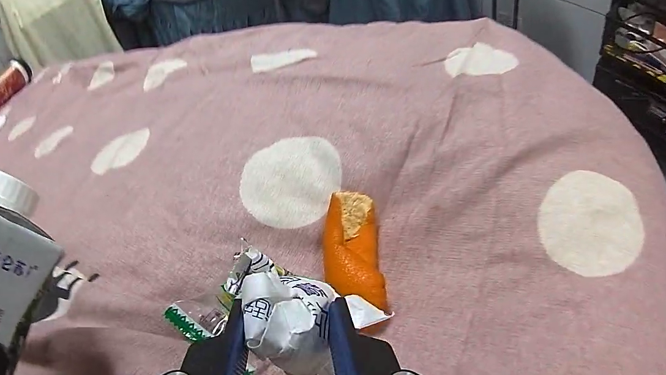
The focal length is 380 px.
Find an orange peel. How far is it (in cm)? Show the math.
Pixel: (353, 252)
Edge pixels: (323, 258), (378, 250)
Span in the image = √((378 - 323)² + (258 - 250)²) = 56 px
Real span ≈ 3.3 cm
Depth = focal length × real span / span in the image = 380 × 3.3 / 56 = 22.4 cm
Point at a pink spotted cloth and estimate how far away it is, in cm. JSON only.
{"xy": [466, 129], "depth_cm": 22.0}
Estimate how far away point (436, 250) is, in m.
0.205
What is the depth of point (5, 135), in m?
0.571
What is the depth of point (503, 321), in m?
0.157
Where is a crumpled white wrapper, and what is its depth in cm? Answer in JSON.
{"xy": [283, 328], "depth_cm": 11.9}
